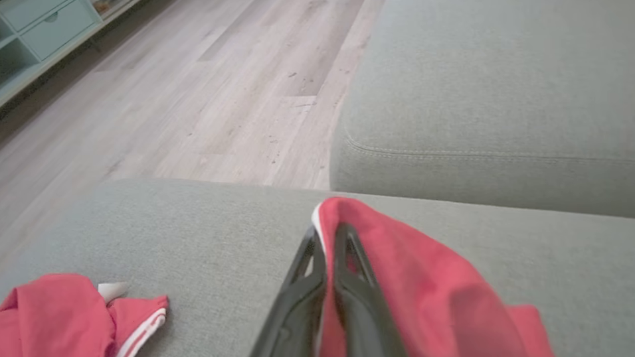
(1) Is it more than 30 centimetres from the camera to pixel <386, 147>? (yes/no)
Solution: yes
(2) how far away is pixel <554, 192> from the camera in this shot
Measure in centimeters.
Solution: 35.8
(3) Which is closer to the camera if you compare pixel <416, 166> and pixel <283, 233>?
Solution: pixel <283, 233>
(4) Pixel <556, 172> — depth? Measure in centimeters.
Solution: 35.3
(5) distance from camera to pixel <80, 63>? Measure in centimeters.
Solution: 209.8
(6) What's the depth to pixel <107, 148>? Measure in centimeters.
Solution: 130.8
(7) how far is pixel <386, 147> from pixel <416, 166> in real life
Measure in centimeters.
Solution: 4.5
